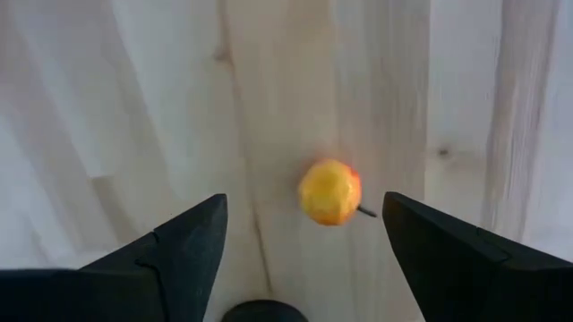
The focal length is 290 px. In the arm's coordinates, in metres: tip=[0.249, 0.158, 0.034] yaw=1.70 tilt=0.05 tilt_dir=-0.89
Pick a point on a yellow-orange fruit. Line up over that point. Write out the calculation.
Yellow-orange fruit: pixel (330, 191)
Where the gripper would land: (310, 168)
Offset right in the picture ≈ 0.010 m
Offset up in the picture ≈ -0.008 m
Picture right, in the arm's axes = (cos(yaw), sin(yaw)) = (cos(1.70), sin(1.70)) = (-0.129, 0.992)
Picture up, in the arm's axes = (-sin(yaw), cos(yaw)) = (-0.992, -0.129)
Move = offset right × picture right + offset up × picture up = 0.010 × (-0.129, 0.992) + (-0.008) × (-0.992, -0.129) = (0.007, 0.011) m
Target = tip + move = (0.249, 0.158) + (0.007, 0.011) = (0.256, 0.169) m
Distance to move = √(0.007² + 0.011²) = 0.013 m
Lined up before moving (within 0.02 m)? 0.013 < 0.02, so yes
